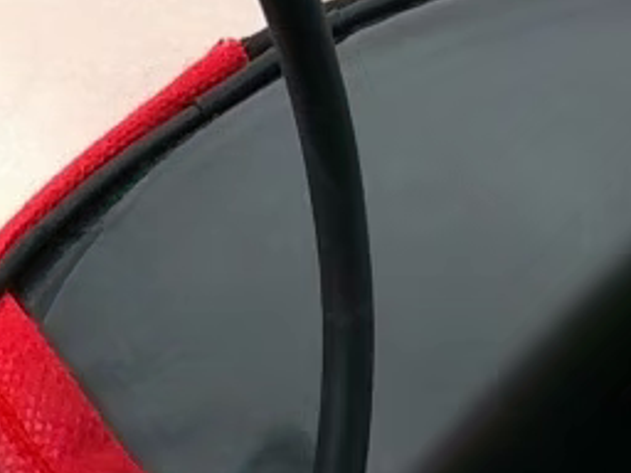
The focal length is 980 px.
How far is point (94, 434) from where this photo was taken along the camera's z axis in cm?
9.6

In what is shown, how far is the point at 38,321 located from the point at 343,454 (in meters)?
0.038

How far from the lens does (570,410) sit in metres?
0.097

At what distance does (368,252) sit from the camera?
0.353 feet

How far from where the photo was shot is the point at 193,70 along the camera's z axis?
0.426 feet

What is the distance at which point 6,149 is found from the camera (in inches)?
5.47

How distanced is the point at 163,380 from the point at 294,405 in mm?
15

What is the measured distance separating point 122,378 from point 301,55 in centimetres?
4.0

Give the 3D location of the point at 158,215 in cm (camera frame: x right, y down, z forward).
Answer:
(-1.9, -0.3, 11.9)

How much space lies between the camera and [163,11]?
0.541 ft

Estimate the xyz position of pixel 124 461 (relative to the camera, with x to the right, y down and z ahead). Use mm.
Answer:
(-19, 23, 95)

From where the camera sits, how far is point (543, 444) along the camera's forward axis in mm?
94

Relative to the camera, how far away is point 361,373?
0.343 feet

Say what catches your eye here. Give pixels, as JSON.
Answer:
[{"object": "table tennis paddle", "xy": [578, 274]}]
